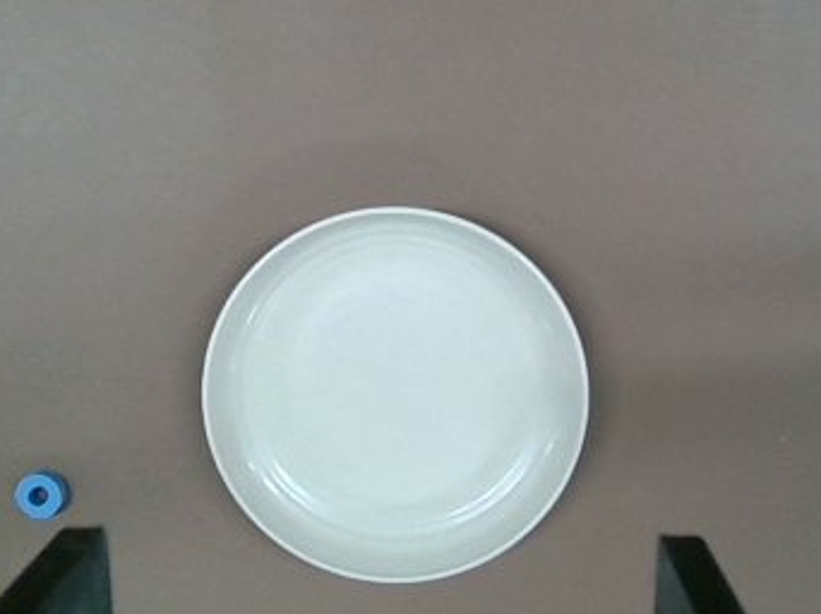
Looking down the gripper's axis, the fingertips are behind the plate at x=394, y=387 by 327 millimeters.
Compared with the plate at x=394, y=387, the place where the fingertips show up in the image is lower.
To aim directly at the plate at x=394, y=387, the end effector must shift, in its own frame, down.
